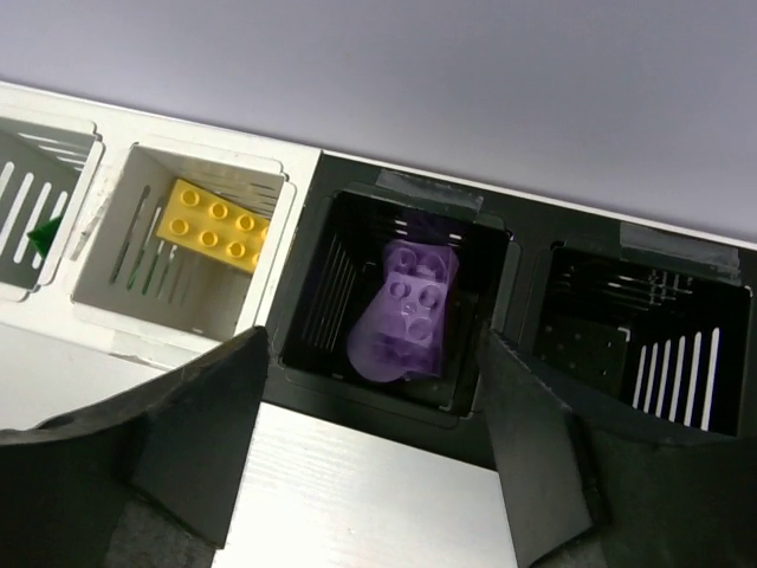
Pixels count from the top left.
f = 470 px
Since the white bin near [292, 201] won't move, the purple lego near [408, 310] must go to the left in the image to meet it.
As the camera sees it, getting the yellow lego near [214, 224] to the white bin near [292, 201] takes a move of 5.2 centimeters to the right, 0.3 centimeters up and 5.0 centimeters back.
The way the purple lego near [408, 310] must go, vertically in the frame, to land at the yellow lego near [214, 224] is up.
